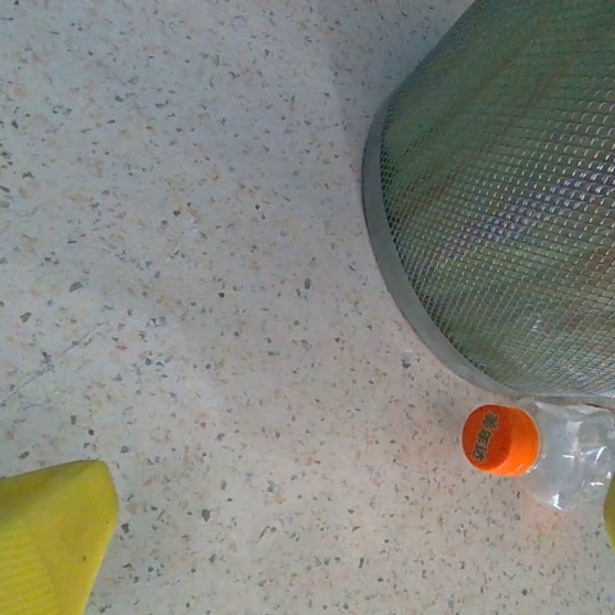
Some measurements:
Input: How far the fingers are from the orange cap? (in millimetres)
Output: About 139 millimeters
